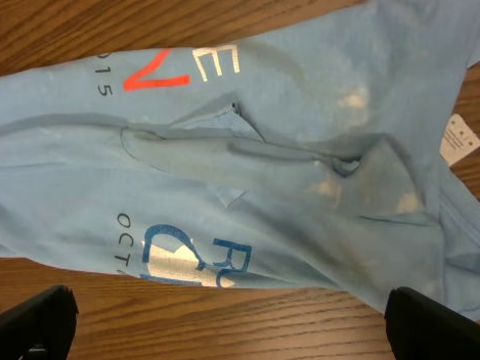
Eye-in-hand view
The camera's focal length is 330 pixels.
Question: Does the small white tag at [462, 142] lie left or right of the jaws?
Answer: Right.

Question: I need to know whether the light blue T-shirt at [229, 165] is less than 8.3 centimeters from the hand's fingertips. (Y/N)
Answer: N.

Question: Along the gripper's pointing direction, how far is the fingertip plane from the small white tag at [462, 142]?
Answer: Approx. 5.3 inches.

